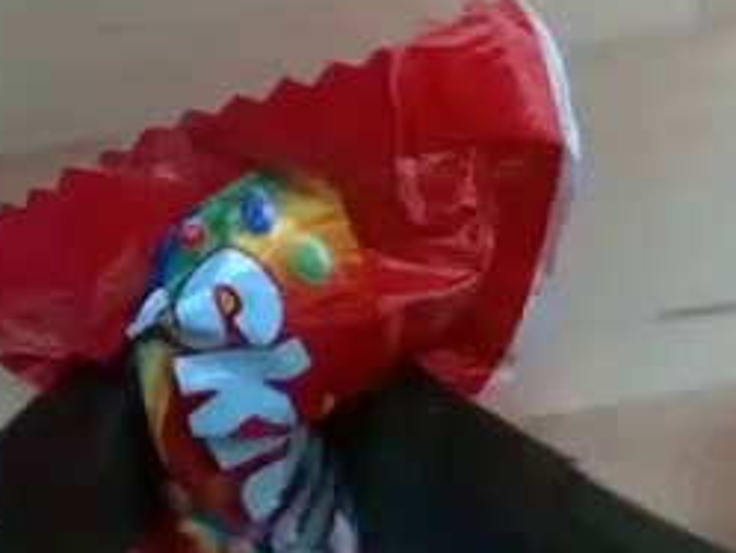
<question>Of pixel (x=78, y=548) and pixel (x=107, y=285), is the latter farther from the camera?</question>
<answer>yes</answer>
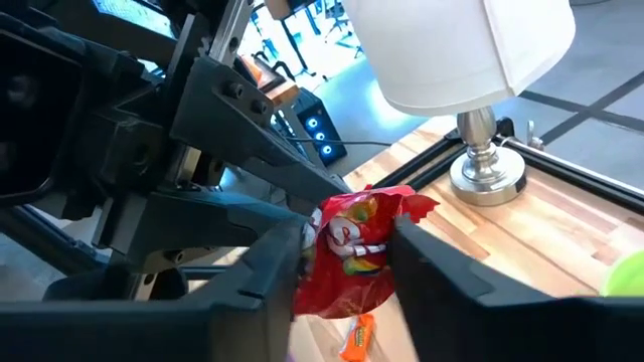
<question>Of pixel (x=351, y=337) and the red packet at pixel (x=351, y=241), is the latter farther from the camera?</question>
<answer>no</answer>
